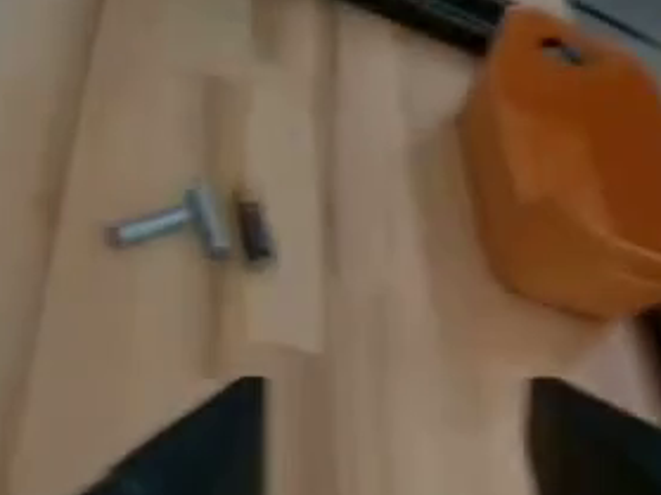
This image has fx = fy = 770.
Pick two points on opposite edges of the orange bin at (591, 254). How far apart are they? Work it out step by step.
Actual size: about 21.3 cm
Edges: (513, 8), (631, 312)
Apparent size = sqrt((631 - 513)^2 + (312 - 8)^2) = 326 px
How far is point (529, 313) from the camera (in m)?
0.473
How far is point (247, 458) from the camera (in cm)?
8.8
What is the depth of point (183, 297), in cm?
36.1
